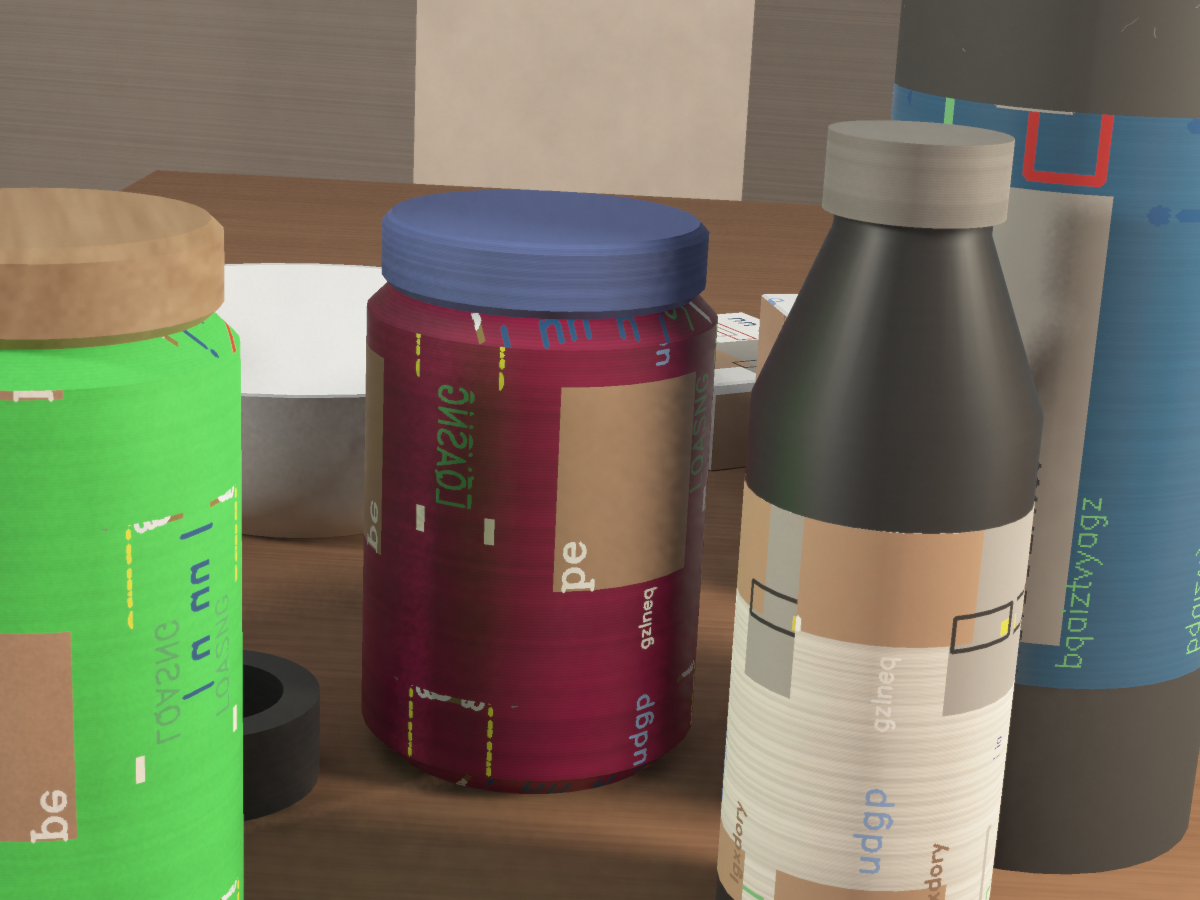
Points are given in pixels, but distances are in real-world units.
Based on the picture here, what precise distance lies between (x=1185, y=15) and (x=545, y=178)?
1641 millimetres

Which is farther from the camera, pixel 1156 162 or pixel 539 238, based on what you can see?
pixel 539 238

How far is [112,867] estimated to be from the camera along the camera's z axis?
0.309m

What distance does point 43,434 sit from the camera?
0.938ft

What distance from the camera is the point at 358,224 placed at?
1.049 m

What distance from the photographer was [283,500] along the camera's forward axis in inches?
20.88

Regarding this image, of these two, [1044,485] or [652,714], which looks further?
[652,714]

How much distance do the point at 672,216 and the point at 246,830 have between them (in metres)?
0.154

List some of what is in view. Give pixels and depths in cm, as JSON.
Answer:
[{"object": "bottle", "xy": [884, 539], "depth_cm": 31.3}]

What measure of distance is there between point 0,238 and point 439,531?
0.132m

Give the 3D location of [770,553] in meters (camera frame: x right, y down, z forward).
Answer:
(0.028, 0.017, 0.326)

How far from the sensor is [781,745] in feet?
1.085

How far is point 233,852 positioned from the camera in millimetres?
333

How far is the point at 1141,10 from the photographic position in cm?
34.5

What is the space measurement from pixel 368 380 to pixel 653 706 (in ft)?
0.299

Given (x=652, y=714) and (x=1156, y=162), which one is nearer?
(x=1156, y=162)

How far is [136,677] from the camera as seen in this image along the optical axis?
0.994 ft

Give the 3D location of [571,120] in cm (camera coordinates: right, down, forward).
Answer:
(-2.8, -32.6, 195.1)
